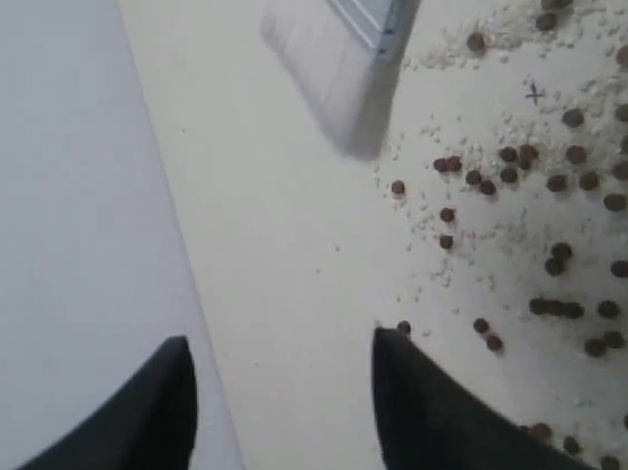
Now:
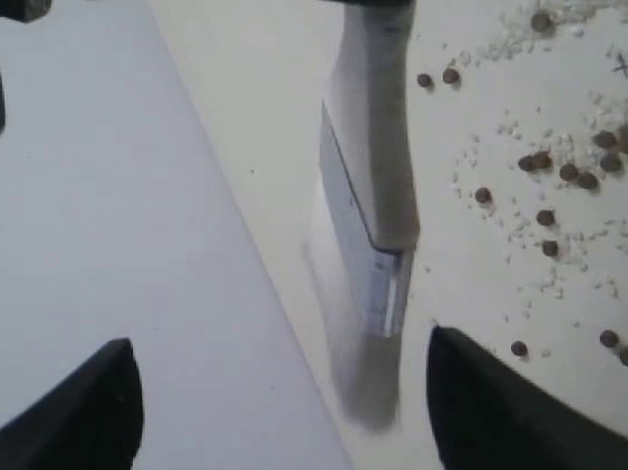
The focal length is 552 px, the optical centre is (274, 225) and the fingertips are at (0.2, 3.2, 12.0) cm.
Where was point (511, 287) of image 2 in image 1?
[406, 273]
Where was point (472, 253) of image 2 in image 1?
[379, 238]
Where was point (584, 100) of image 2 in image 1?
[498, 117]
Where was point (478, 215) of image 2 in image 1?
[391, 204]
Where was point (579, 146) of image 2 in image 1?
[486, 157]
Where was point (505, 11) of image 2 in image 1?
[448, 26]
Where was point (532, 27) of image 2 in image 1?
[468, 45]
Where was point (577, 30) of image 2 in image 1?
[503, 56]
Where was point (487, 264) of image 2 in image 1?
[390, 250]
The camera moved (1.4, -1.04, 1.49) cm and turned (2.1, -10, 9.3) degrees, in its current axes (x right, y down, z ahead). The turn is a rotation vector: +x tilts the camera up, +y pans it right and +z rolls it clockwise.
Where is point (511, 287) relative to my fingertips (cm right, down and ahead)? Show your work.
Match in image 1: (406, 273)
Lens distortion: small
Without the rotation = (406, 273) rotated by (-2.1, 10, -9.3) degrees = (522, 265)
Disparity in y = 265 - 287 = -22 px
Pixels from centre = 265 - 225 = 40 px
Depth = (focal length × move down - pixels from centre × move ahead) / disparity = (552 × (-1.04) - 40 × 1.49) / (-22) = (-574.08 - 59.6) / (-22) = -633.68 / (-22) = 28.8 cm
Right of the camera ≈ 12.2 cm
Down from the camera ≈ 3.2 cm
Offset = (right, down, depth) - fingertips = (12.2, 3.2, 28.8) - (0.2, 3.2, 12.0) = (12.0, 0.0, 16.8) cm
Between the fingers? no
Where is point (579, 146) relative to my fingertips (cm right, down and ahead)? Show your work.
Match in image 1: (486, 157)
Lens distortion: small
Without the rotation = (486, 157) rotated by (-2.1, 10, -9.3) degrees = (590, 128)
Disparity in y = 128 - 146 = -18 px
Pixels from centre = 128 - 225 = -97 px
Depth = (focal length × move down - pixels from centre × move ahead) / disparity = (552 × (-1.04) - (-97) × 1.49) / (-18) = (-574.08 - (-144.53)) / (-18) = -429.55 / (-18) = 23.9 cm
Right of the camera ≈ 13.0 cm
Down from the camera ≈ -3.4 cm
Offset = (right, down, depth) - fingertips = (13.0, -3.4, 23.9) - (0.2, 3.2, 12.0) = (12.8, -6.6, 11.9) cm
Between the fingers? no
